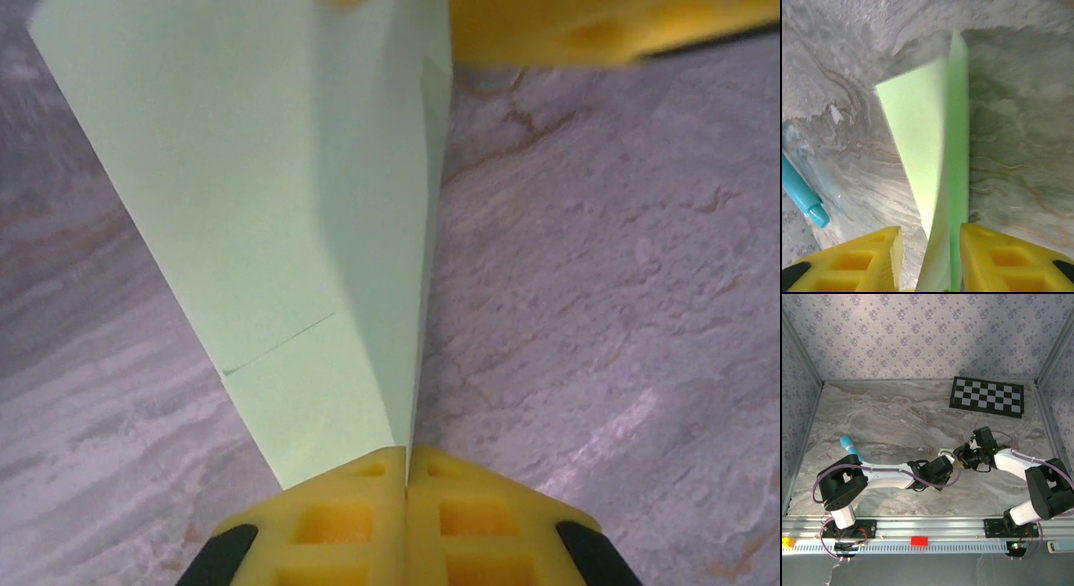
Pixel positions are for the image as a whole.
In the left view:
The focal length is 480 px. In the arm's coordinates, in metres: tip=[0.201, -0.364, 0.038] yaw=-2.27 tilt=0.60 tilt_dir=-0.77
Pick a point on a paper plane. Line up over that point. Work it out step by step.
Paper plane: at (281, 220)
Where the gripper would land: (399, 455)
Offset right in the image ≈ -0.028 m
Offset up in the image ≈ 0.056 m
Image right, in the arm's axes = (cos(yaw), sin(yaw)) = (cos(-2.27), sin(-2.27)) = (-0.644, -0.765)
Image up, in the arm's axes = (-sin(yaw), cos(yaw)) = (0.765, -0.644)
Move = offset right × image right + offset up × image up = -0.028 × (-0.644, -0.765) + 0.056 × (0.765, -0.644) = (0.061, -0.015) m
Target = tip + move = (0.201, -0.364) + (0.061, -0.015) = (0.262, -0.379) m
Length of the move = √(0.061² + (-0.015)²) = 0.063 m
Lined up already (within 0.02 m)? 0.063 ≥ 0.02, so no
